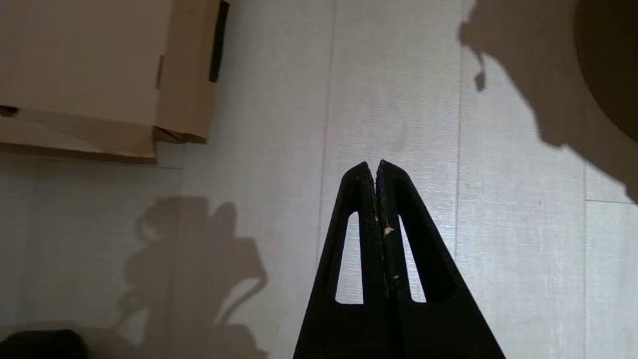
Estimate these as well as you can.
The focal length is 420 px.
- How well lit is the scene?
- Dim, with soft shadows
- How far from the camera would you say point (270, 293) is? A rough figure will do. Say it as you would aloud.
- Sixty-one centimetres.
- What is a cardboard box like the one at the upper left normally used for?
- It is normally used for storing or shipping things.
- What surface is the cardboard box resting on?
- The cardboard box is resting on a pale floor with plank-like seams.
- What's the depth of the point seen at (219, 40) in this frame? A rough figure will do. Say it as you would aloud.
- Fifty-eight centimetres.
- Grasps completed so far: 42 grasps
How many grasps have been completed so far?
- 42 grasps
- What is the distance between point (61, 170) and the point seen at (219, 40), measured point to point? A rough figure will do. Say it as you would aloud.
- Thirty centimetres.
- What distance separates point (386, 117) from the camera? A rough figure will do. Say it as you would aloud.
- Sixty-four centimetres.
